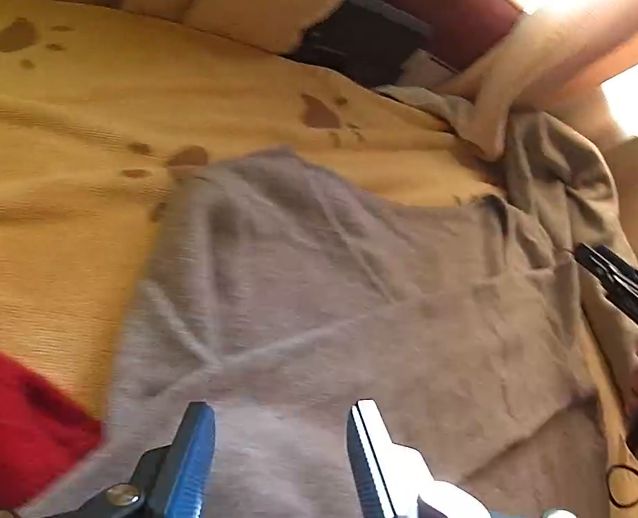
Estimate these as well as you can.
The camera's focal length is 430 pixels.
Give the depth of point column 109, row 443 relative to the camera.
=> 0.123m
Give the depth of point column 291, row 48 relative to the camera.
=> 0.314m
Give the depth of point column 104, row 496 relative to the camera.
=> 0.067m
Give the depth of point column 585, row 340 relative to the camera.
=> 0.407m
